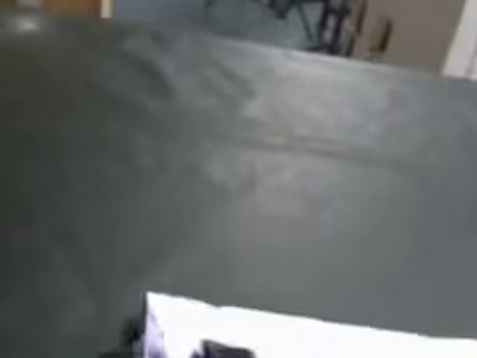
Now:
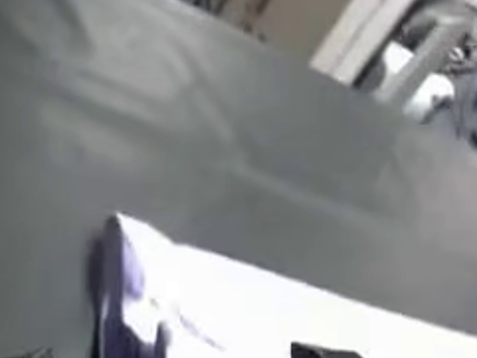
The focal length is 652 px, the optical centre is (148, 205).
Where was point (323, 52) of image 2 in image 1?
[452, 59]
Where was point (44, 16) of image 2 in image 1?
[133, 79]
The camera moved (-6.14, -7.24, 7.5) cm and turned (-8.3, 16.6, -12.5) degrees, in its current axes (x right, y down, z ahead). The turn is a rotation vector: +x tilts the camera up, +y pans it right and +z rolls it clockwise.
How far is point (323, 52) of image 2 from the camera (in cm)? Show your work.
In image 1: (452, 59)
Lens distortion: small
Without the rotation = (452, 59) rotated by (8.3, -16.6, 12.5) degrees = (284, 21)
Disparity in x = 284 − 323 = -39 px
Pixels from centre = 284 − 148 = 136 px
Depth = (focal length × move right − pixels from centre × move ahead) / disparity = (652 × (-6.14) − 136 × 7.5) / (-39) = (-4003.28 − 1020) / (-39) = -5023.28 / (-39) = 128.8 cm
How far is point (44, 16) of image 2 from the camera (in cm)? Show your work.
In image 1: (133, 79)
Lens distortion: small
Without the rotation = (133, 79) rotated by (8.3, -16.6, 12.5) degrees = (-24, -53)
Disparity in y = -53 − 16 = -69 px
Pixels from centre = -53 − 205 = -258 px
Depth = (focal length × move down − pixels from centre × move ahead) / disparity = (652 × (-7.24) − (-258) × 7.5) / (-69) = (-4720.48 − (-1935)) / (-69) = -2785.48 / (-69) = 40.4 cm
